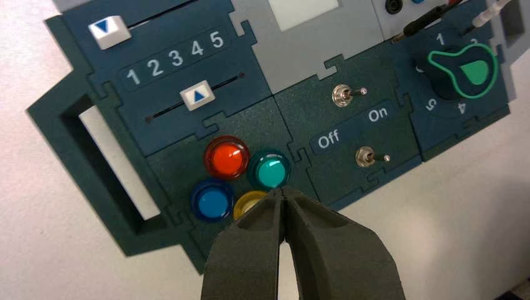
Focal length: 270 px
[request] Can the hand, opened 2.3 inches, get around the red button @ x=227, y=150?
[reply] Yes.
